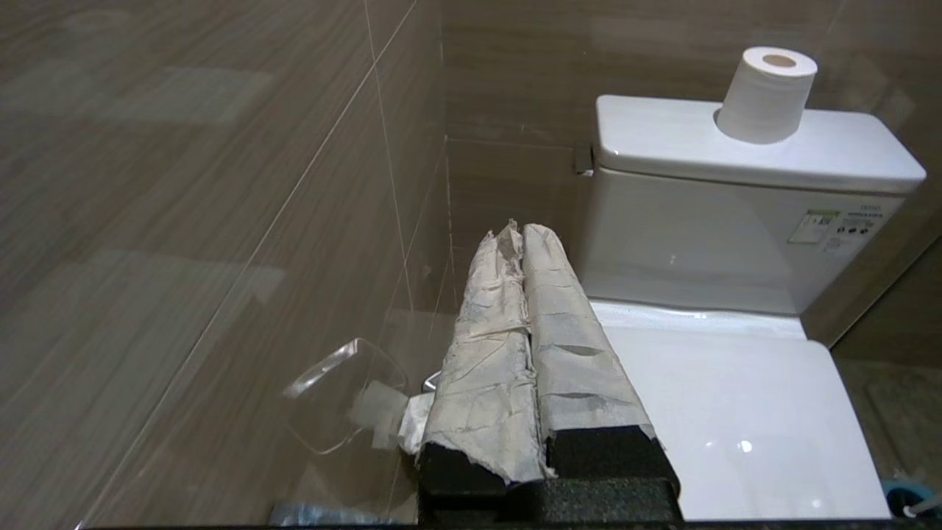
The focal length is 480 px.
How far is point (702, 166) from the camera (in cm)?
63.9
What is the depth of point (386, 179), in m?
0.590
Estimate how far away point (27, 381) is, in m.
0.173
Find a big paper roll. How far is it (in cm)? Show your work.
Pixel: (770, 87)
Edge pixels: (731, 83), (803, 107)
Size in the image = sqrt((803 - 731)^2 + (107 - 83)^2) = 76 px
Physical size: about 10.3 cm
Depth = focal length * physical size / size in the image = 480 * 10.3 / 76 = 65.1 cm
